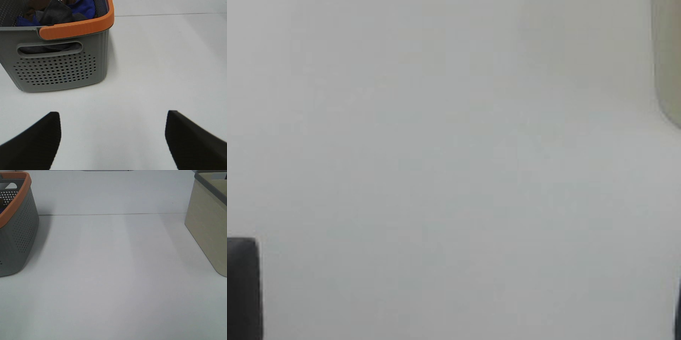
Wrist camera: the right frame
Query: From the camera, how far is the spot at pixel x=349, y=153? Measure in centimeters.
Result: 43.1 cm
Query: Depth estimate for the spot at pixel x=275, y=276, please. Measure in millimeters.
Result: 387 mm
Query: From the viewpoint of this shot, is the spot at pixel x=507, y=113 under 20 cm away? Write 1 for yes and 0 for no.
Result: 0
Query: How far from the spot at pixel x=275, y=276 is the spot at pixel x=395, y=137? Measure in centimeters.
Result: 9.2 cm
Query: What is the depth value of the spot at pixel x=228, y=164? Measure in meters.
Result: 0.429 m
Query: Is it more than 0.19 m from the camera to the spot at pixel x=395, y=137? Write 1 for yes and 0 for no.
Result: 1
